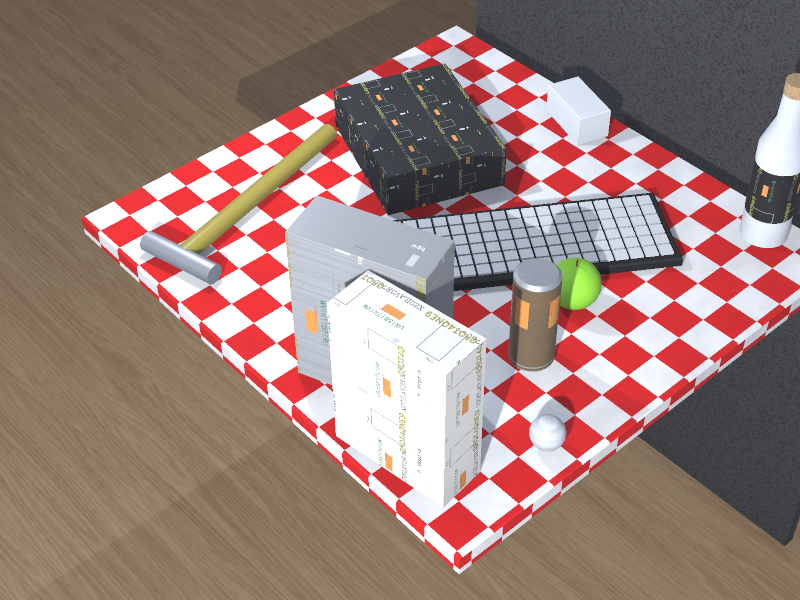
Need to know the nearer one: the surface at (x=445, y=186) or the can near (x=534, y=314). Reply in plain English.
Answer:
In this photo, of the surface at (x=445, y=186) and the can near (x=534, y=314), the one closer to the camera is the can near (x=534, y=314).
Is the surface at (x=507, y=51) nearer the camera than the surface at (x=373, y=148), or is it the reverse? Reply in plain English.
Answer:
Out of the surface at (x=507, y=51) and the surface at (x=373, y=148), closest to the camera is the surface at (x=373, y=148).
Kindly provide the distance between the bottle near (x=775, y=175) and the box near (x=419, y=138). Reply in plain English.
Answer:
From the bottle near (x=775, y=175) to the box near (x=419, y=138) it is 0.45 m.
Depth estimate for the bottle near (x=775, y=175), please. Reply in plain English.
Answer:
From the viewpoint of this photo, the bottle near (x=775, y=175) is 1.60 m away.
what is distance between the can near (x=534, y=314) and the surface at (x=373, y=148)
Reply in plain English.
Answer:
A straight line from the can near (x=534, y=314) to the surface at (x=373, y=148) would be 0.39 m long.
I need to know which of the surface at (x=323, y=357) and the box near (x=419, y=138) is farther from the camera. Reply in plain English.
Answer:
Between the surface at (x=323, y=357) and the box near (x=419, y=138), the greater distance from the camera belongs to the box near (x=419, y=138).
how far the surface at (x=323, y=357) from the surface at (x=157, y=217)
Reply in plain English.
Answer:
Taking depth into account, the surface at (x=323, y=357) and the surface at (x=157, y=217) are 0.37 m apart.
